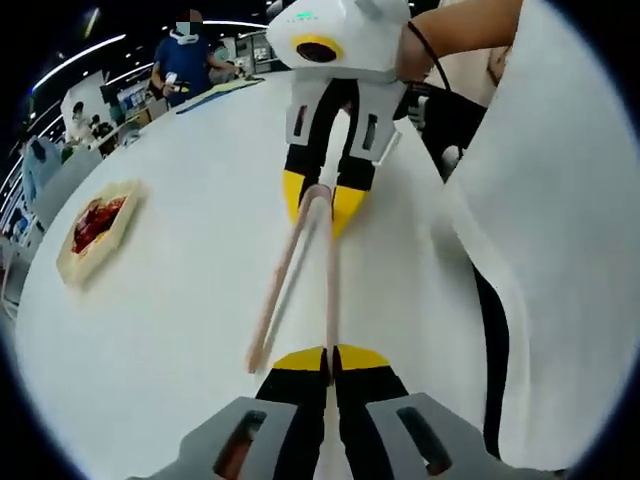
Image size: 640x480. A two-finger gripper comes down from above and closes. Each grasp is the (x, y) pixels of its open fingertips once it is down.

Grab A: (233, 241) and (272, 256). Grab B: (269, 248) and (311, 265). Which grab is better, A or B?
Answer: B

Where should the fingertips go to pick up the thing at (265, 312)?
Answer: [[265, 237], [323, 255]]

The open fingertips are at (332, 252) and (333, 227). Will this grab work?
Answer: Yes

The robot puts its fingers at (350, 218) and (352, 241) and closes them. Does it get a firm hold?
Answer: No

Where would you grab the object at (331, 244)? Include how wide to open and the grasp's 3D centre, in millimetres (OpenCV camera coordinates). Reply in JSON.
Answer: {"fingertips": [[321, 232], [340, 252]], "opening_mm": 26, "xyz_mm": [4, -5, 174]}

